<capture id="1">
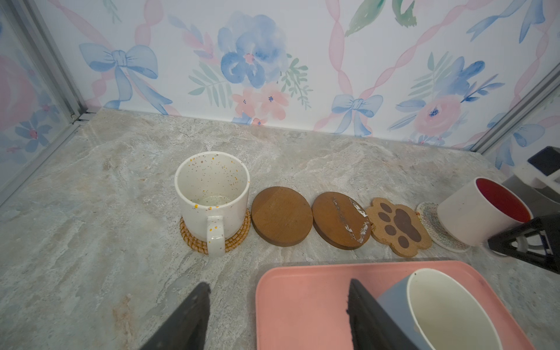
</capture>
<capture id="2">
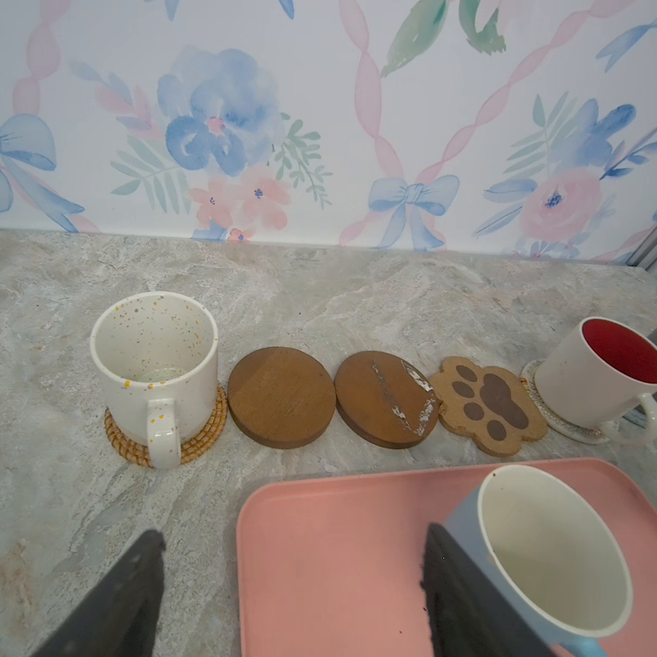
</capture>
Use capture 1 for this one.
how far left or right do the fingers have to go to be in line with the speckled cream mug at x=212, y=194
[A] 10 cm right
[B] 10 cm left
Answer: B
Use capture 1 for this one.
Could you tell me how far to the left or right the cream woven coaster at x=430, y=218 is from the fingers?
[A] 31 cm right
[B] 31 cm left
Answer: A
